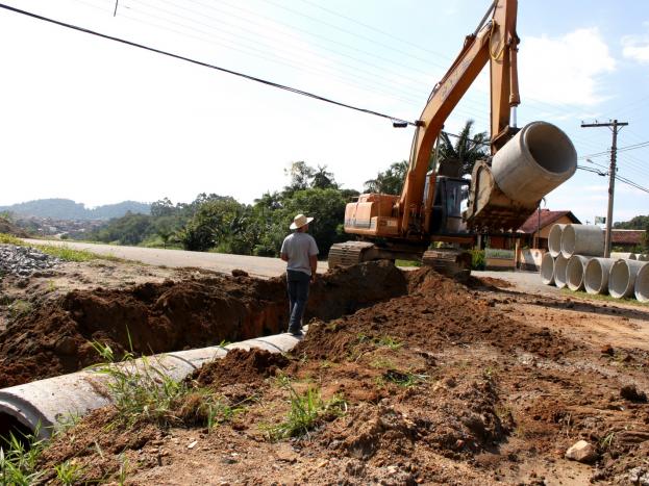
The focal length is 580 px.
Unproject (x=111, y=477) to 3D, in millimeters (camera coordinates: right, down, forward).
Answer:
(-1090, 1202, 2989)

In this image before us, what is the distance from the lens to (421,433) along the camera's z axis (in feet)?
11.9

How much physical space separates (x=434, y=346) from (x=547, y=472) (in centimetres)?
314

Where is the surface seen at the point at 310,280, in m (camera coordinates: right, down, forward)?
(-0.19, 0.52, 8.02)

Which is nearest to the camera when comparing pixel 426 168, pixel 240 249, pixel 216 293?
pixel 216 293

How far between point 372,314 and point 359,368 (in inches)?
132

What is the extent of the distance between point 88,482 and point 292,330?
469cm

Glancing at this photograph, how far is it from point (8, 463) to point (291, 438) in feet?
5.15

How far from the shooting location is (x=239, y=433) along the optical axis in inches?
141

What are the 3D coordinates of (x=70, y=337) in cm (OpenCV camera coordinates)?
(-271, 101, 622)

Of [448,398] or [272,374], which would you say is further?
[272,374]

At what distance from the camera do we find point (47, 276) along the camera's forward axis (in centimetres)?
1055

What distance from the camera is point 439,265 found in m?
13.5

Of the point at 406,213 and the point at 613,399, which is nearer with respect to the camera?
the point at 613,399

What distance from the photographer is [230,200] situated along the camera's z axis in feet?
151

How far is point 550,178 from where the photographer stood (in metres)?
9.49

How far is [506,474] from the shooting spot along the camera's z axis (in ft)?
11.4

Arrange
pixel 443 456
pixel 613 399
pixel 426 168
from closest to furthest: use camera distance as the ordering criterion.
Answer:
pixel 443 456
pixel 613 399
pixel 426 168

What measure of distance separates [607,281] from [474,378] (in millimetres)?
12706

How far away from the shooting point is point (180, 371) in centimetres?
514

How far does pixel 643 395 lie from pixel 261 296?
20.6 feet

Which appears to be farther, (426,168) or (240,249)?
(240,249)

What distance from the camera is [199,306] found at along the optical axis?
8440mm
